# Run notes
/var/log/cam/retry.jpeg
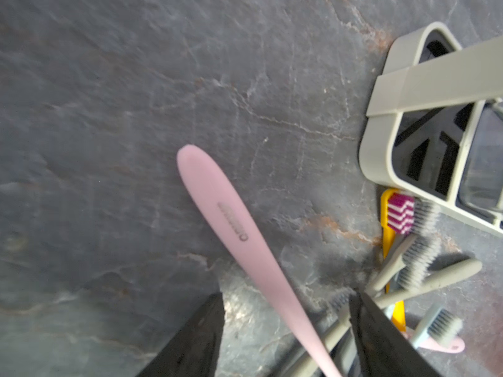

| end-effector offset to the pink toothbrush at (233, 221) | left 0.8 inches / up 1.4 inches / forward 0.4 inches |
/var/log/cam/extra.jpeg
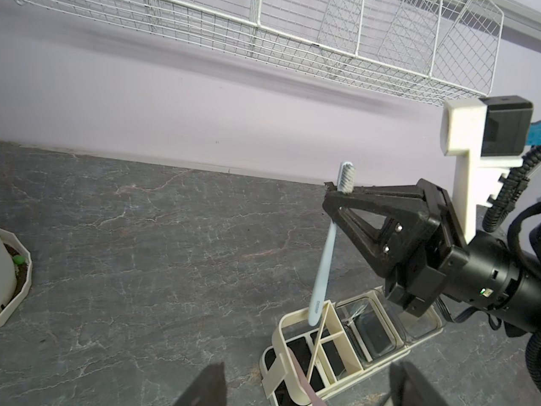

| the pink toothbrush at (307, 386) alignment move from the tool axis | right 0.1 inches / down 6.3 inches |
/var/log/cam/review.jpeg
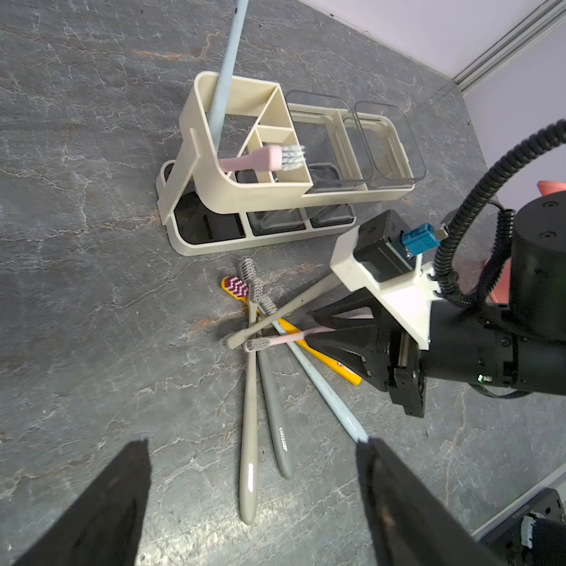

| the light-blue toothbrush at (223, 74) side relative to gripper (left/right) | left |
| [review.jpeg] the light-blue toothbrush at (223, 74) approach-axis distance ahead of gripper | 7.0 inches |
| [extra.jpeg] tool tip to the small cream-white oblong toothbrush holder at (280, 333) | 8.4 inches |
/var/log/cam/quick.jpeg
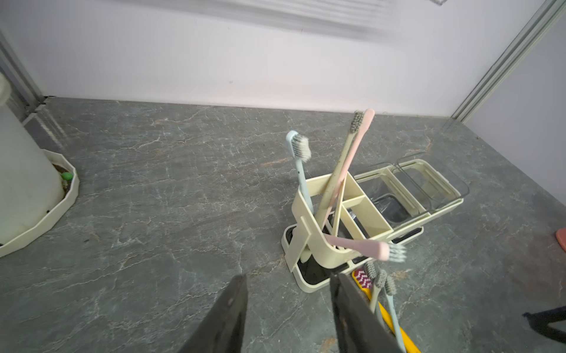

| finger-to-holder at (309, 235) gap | 4.0 inches |
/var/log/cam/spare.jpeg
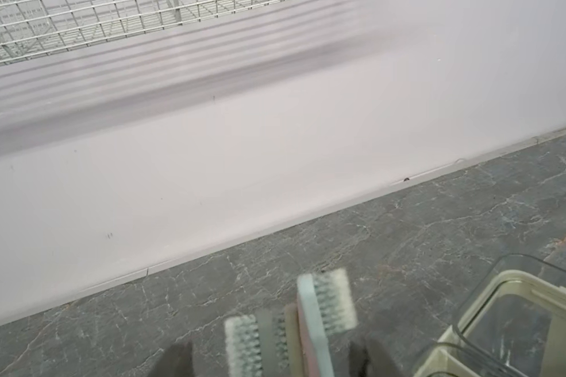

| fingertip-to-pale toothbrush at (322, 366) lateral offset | right 0.5 inches |
